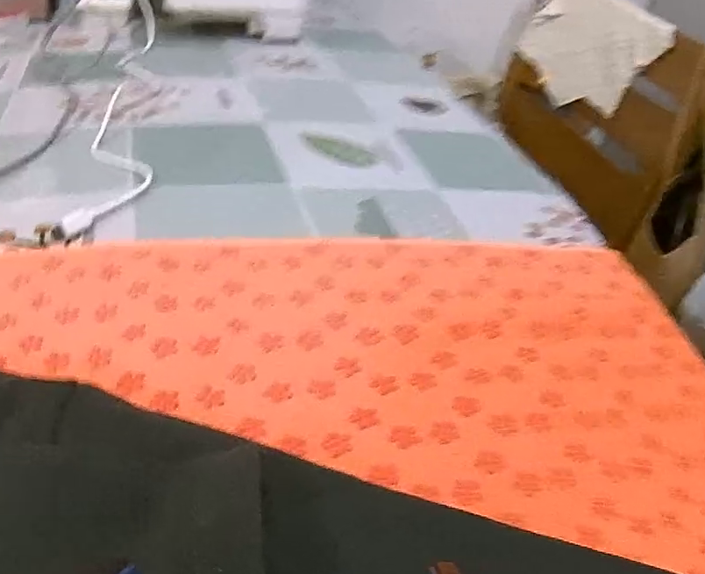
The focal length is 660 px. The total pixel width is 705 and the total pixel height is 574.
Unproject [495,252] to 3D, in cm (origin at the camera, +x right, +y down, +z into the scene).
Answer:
(8.5, -2.2, 38.3)

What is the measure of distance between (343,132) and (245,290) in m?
0.22

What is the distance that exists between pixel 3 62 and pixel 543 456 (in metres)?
0.59

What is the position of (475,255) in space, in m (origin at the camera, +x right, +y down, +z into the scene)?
(0.071, -0.019, 0.374)

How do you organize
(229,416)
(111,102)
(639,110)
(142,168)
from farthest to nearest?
(639,110), (111,102), (142,168), (229,416)

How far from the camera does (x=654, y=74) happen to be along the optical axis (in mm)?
872

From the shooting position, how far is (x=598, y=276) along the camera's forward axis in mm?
387

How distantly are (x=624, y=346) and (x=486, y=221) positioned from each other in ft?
0.41

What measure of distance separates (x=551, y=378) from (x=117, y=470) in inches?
7.92

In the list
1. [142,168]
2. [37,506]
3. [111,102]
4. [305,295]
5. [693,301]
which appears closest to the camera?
[37,506]

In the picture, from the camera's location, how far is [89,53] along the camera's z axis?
0.59 metres

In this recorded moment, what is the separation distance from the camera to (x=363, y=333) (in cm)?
29.9

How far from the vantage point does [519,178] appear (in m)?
0.48

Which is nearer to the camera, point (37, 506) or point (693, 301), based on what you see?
point (37, 506)

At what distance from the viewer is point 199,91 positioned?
523mm

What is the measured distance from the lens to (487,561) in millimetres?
202

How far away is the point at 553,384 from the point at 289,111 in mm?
318

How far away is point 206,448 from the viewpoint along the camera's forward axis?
0.21 m

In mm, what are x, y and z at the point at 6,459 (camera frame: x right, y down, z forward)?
(-105, 50, 174)

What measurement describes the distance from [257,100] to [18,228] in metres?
0.25

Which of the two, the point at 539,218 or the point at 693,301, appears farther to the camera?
the point at 693,301

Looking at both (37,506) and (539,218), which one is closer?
(37,506)

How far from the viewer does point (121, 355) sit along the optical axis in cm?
26.0
